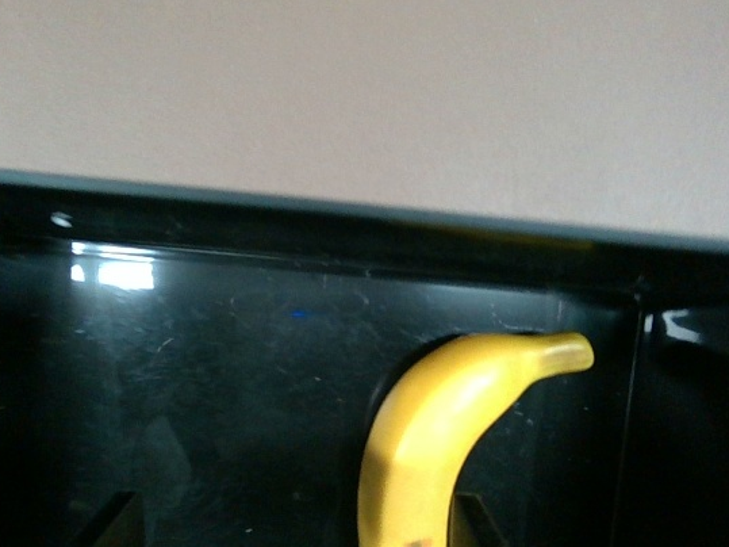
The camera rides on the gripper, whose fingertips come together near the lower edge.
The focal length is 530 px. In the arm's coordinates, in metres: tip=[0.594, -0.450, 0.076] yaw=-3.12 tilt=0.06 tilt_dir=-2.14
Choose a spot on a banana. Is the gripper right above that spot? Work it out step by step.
Banana: pixel (421, 496)
Spot straight below the gripper: (302, 455)
Offset right in the image ~ 0.047 m
Offset up in the image ~ -0.007 m
Image right, in the arm's axes = (cos(yaw), sin(yaw)) = (cos(-3.12), sin(-3.12)) = (-1.000, -0.022)
Image up, in the arm's axes = (-sin(yaw), cos(yaw)) = (0.022, -1.000)
Move = offset right * image right + offset up * image up = 0.047 * (-1.000, -0.022) + (-0.007) * (0.022, -1.000) = (-0.047, 0.006) m
Goal = tip + move = (0.594, -0.450) + (-0.047, 0.006) = (0.547, -0.444) m
Length of the move = sqrt((-0.047)**2 + 0.006**2) = 0.047 m
Lined up (within 0.02 m)? 0.047 >= 0.02, so no
